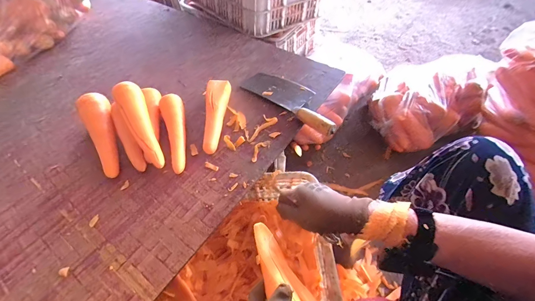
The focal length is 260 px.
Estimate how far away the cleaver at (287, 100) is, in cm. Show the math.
Endpoints: (247, 79), (336, 130)
Physical span ≈ 23.9 cm
Span in the image = sqrt((336 - 247)^2 + (130 - 79)^2) = 103 px
Distance from the camera = focal length * physical span / span in the image = 260 * 23.9 / 103 = 60.3 cm
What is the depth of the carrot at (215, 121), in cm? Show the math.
Endpoints: (221, 80), (206, 153)
Physical span ≈ 16.4 cm
Span in the image = sqrt((221 - 206)^2 + (153 - 80)^2) = 75 px
Distance from the camera = focal length * physical span / span in the image = 260 * 16.4 / 75 = 56.9 cm
